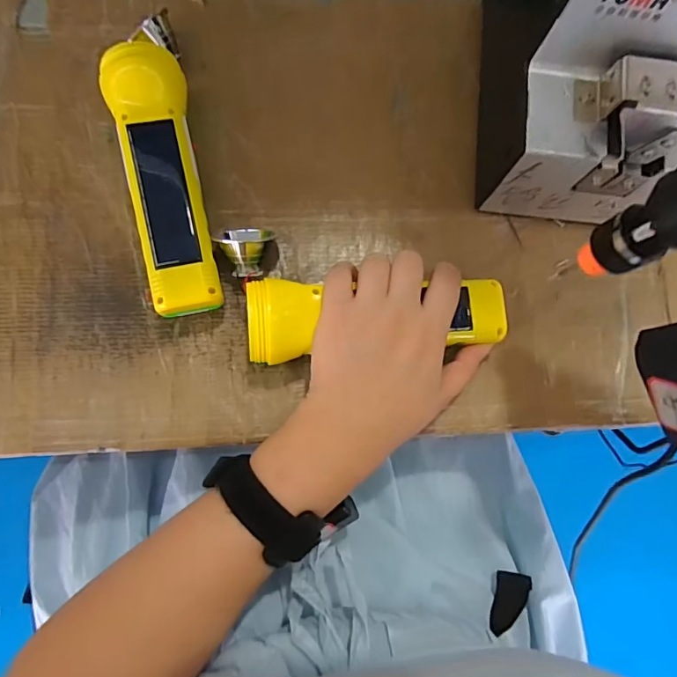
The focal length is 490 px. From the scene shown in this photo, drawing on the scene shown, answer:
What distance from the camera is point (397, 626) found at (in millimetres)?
275

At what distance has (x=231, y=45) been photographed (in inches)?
14.39

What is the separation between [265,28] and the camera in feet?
1.21

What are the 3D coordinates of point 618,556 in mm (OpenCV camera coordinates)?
(258, 202, 451)

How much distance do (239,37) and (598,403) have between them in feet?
1.21

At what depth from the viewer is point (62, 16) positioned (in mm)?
360

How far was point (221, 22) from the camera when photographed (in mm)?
368

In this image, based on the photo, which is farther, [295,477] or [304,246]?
[304,246]

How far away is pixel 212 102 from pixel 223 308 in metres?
0.15

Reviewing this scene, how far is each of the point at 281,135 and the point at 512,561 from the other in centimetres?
36.6

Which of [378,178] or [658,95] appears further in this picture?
[378,178]

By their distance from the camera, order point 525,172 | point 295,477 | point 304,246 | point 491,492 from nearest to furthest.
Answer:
1. point 295,477
2. point 525,172
3. point 304,246
4. point 491,492

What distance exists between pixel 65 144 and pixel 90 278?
0.10 meters

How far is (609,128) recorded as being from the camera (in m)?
0.29

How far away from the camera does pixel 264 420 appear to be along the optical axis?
320 millimetres

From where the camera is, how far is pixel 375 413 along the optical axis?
0.27 meters

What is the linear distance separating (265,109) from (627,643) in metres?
0.54

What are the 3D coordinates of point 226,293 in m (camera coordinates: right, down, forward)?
(-0.076, -0.030, 0.332)

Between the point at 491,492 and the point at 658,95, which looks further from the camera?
the point at 491,492

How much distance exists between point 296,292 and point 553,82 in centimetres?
19.3

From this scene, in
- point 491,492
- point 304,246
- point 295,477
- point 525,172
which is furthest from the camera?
point 491,492

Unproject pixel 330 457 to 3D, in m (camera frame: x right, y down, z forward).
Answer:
(-0.004, 0.064, 0.261)

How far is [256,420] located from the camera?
0.32m
